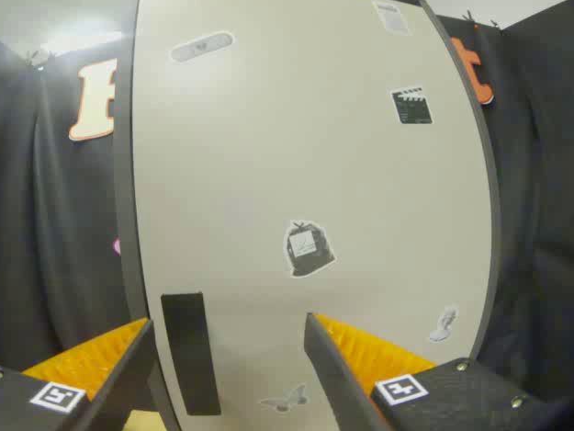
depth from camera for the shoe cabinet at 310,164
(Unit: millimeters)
242 millimetres

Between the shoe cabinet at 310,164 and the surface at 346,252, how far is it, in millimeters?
88 millimetres

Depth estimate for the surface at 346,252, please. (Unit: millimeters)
246 millimetres

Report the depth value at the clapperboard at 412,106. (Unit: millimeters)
265 millimetres

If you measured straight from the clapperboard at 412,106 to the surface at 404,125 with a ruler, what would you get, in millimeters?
30 millimetres

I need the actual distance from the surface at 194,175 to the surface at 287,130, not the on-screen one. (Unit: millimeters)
87 millimetres

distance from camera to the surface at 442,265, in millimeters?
266 millimetres

